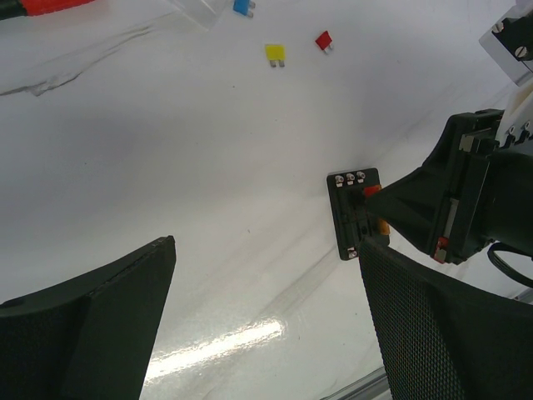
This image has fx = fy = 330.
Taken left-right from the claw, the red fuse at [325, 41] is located 66 mm to the right.
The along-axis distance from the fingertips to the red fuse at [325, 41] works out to 251 mm.
